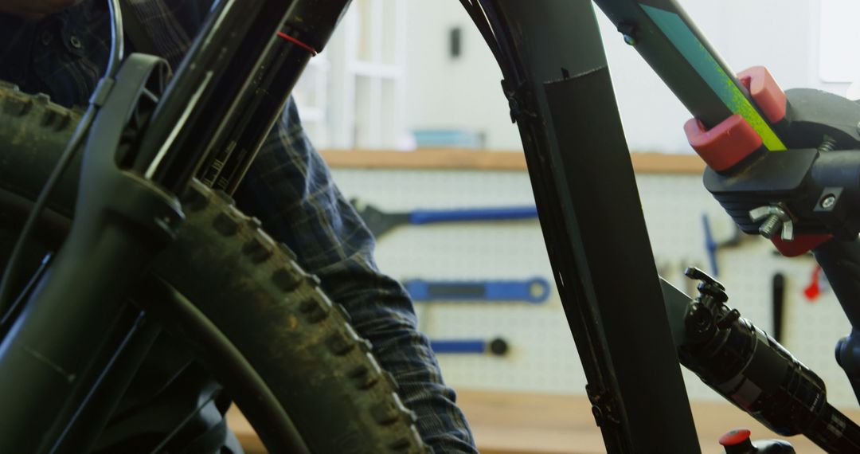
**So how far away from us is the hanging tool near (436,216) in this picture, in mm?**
1959 millimetres

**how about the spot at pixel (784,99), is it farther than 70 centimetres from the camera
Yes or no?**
Yes

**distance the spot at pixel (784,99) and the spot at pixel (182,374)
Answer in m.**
0.529 metres

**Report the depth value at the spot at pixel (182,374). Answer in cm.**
106.5 centimetres

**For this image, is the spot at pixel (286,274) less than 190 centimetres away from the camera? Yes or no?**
Yes

